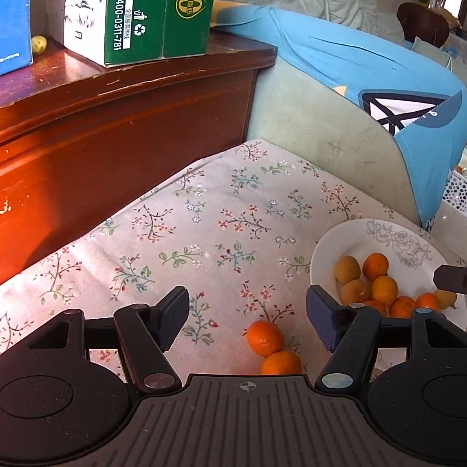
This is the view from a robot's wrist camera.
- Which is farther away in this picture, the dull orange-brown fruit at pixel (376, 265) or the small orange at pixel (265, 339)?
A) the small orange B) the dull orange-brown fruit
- B
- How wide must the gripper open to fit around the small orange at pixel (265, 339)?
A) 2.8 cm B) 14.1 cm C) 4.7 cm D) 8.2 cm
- A
